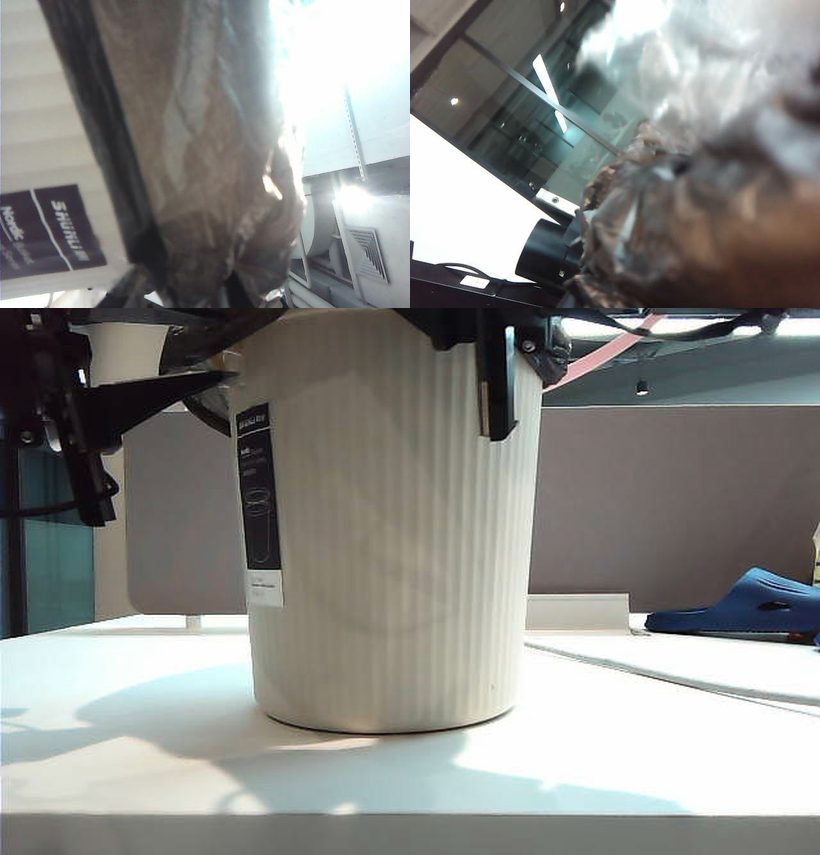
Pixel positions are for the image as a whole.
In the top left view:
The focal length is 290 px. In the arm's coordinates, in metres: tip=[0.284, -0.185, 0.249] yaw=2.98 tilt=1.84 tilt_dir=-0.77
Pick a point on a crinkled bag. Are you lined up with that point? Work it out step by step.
Crinkled bag: at (205, 161)
Going straight down, the gripper lands at: (182, 271)
Offset right in the image ≈ -0.025 m (measured in the arm's xy plane; from this camera angle, the point appears right of the landing spot)
Offset up in the image ≈ -0.023 m (measured in the arm's xy plane; from this camera angle, the point appears above the landing spot)
Image right, in the arm's axes = (cos(yaw), sin(yaw)) = (cos(2.98), sin(2.98)) = (-0.987, 0.161)
Image up, in the arm's axes = (-sin(yaw), cos(yaw)) = (-0.161, -0.987)
Move = offset right × image right + offset up × image up = -0.025 × (-0.987, 0.161) + (-0.023) × (-0.161, -0.987) = (0.028, 0.019) m
Target = tip + move = (0.284, -0.185) + (0.028, 0.019) = (0.312, -0.166) m
Length of the move = √(0.028² + 0.019²) = 0.034 m
Lined up (within 0.02 m)? 0.034 ≥ 0.02, so no
